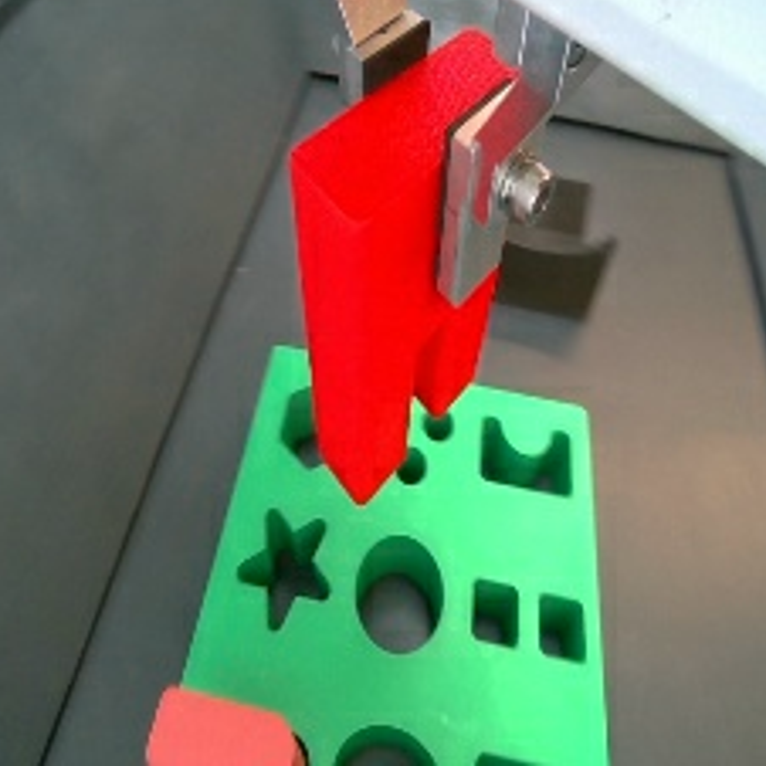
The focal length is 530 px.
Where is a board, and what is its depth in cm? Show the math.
Position in the image: (479, 577)
Opposite edges: (220, 538), (599, 615)
Span in the image = √((599 − 220)² + (615 − 538)²) = 387 px
Actual span ≈ 23.0 cm
Distance = focal length × actual span ÷ span in the image = 530 × 23.0 ÷ 387 = 31.5 cm
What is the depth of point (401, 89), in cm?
13.4
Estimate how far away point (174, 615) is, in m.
0.349
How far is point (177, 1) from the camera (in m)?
0.499
